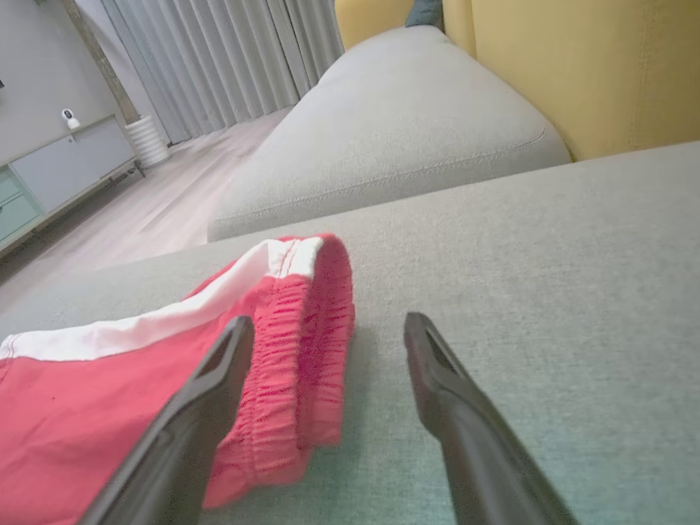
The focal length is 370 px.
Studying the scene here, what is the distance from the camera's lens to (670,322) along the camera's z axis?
16.0cm

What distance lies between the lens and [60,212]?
2218 millimetres

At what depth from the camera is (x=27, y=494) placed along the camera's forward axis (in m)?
0.144

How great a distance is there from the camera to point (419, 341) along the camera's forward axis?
0.093 m

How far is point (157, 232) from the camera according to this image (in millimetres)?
1717

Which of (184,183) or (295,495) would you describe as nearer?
(295,495)

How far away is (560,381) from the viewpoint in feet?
0.495

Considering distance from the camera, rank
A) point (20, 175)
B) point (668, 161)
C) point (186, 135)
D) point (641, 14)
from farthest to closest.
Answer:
point (186, 135)
point (20, 175)
point (641, 14)
point (668, 161)

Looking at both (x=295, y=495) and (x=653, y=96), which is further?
(x=653, y=96)

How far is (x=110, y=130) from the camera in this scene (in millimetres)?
2705

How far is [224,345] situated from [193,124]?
4.156 m

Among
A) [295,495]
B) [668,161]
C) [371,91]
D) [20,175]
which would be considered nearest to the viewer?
[295,495]

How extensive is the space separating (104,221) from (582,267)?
8.454 ft

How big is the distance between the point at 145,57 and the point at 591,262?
4189 millimetres

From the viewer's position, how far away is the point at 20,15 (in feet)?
7.948

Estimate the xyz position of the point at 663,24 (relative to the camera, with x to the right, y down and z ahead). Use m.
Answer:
(0.292, -0.221, 0.369)

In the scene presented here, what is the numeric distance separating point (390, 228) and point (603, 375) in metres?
0.181

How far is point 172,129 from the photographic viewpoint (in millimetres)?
3723

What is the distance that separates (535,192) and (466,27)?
1.395m

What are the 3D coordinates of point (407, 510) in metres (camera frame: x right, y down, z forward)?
(0.021, 0.088, 0.125)

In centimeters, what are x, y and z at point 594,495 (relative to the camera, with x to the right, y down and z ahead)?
(7.9, 7.4, 11.6)

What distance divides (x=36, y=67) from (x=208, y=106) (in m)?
1.397

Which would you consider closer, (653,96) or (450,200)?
(450,200)
